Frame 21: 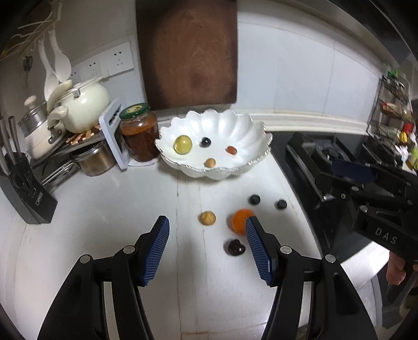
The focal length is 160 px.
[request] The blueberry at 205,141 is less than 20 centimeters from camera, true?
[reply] No.
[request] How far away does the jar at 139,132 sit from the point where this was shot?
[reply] Close to 35 centimeters.
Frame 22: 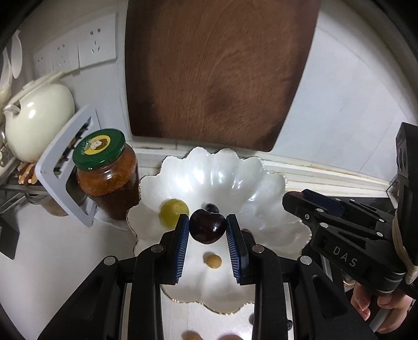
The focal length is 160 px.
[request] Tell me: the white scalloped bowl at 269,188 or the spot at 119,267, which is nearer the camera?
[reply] The spot at 119,267.
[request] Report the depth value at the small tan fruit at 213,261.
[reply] It's roughly 22 centimeters from the lens.
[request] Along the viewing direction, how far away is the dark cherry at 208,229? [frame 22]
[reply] Somewhere near 11 centimeters.
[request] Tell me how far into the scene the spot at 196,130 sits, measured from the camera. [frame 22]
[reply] Maybe 27 centimeters.
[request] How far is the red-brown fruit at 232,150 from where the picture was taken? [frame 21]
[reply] Estimated at 41 centimeters.
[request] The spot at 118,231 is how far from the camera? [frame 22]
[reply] The depth is 25 centimeters.
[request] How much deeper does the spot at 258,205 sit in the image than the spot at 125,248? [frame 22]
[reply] It's 8 centimeters deeper.
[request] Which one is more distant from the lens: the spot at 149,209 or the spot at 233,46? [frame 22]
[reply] The spot at 149,209 is more distant.
